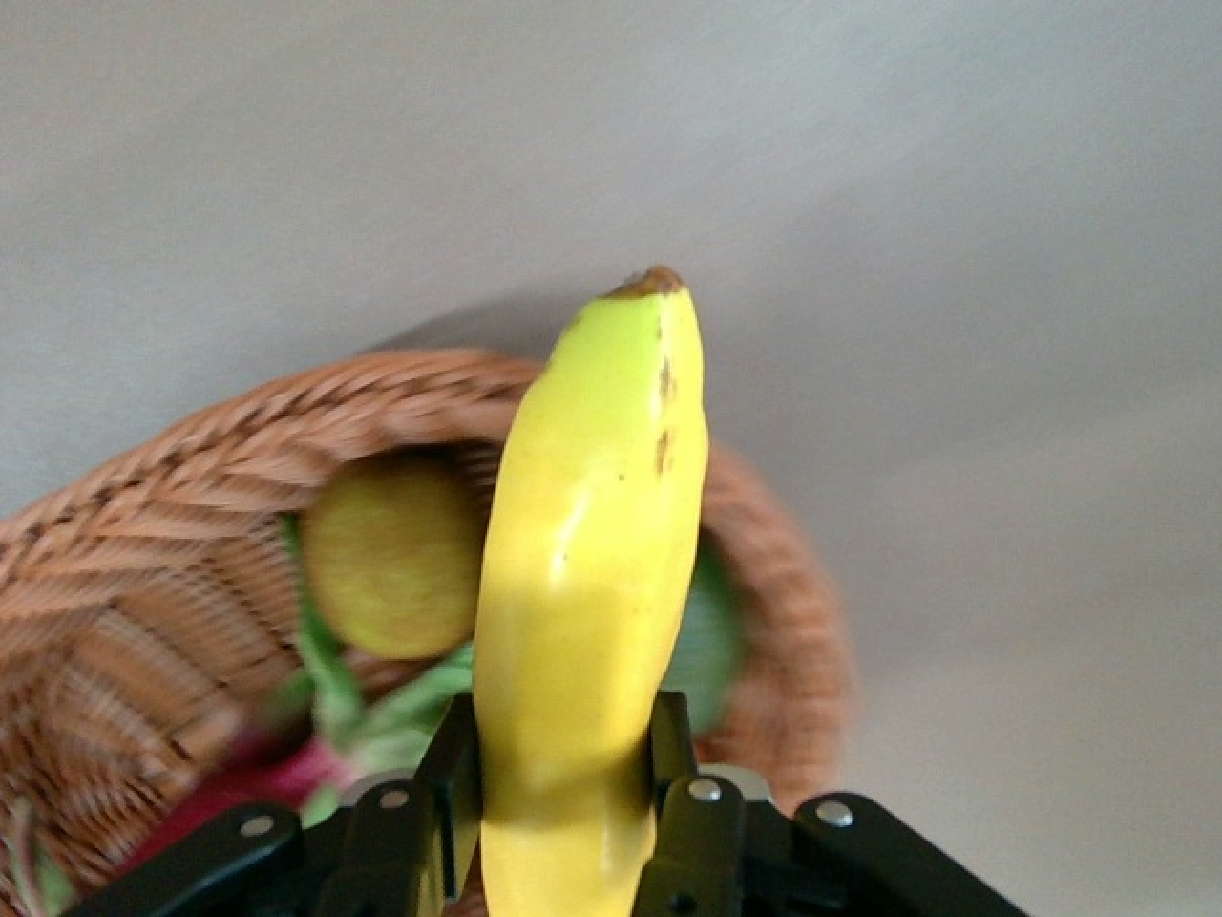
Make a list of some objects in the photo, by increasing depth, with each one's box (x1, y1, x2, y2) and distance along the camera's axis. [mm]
- yellow round fruit: [302, 451, 485, 659], 220 mm
- green vegetable: [663, 537, 743, 736], 222 mm
- brown wicker basket: [0, 350, 852, 886], 269 mm
- red radish: [118, 737, 361, 875], 270 mm

